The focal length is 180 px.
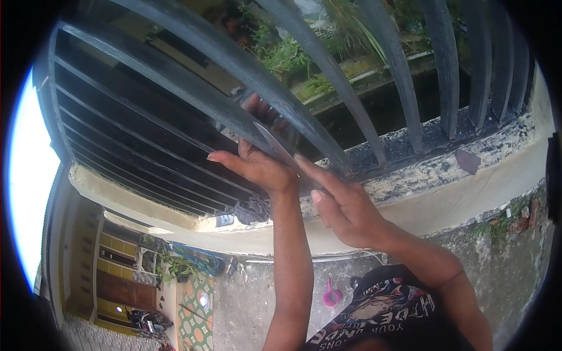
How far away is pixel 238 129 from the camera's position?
0.672 ft

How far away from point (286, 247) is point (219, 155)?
18.6 cm

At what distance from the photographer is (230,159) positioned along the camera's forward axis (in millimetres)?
202

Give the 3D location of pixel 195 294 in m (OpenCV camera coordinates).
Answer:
(-1.811, 2.324, 2.709)

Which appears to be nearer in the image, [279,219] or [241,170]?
[241,170]

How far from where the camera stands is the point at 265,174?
221mm

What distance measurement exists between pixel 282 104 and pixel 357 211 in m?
0.15

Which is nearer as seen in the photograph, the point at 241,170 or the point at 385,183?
the point at 241,170

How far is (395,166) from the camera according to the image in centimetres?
26.2

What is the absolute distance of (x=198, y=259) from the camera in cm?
231.6

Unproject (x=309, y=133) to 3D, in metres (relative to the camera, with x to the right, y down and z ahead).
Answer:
(0.028, -0.054, 0.210)

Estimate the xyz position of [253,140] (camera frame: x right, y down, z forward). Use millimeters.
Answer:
(-41, -49, 224)

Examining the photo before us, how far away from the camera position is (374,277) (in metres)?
0.46

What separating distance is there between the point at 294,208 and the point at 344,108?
1388mm

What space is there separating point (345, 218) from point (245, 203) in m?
0.28

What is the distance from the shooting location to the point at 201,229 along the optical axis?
0.61m

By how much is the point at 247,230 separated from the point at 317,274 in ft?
4.42

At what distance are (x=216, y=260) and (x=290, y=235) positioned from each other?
8.606 feet

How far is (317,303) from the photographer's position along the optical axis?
4.533ft

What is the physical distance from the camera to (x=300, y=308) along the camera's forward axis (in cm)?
29.2
